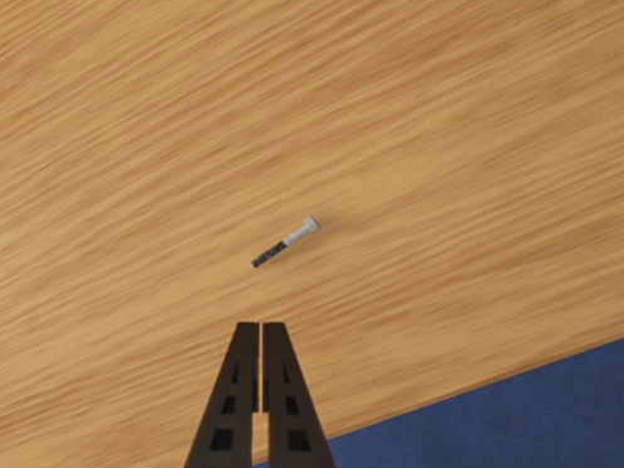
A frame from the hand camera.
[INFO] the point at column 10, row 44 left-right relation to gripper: left
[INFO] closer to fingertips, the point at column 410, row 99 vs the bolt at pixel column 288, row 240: the bolt at pixel column 288, row 240
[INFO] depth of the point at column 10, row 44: 0.182 metres
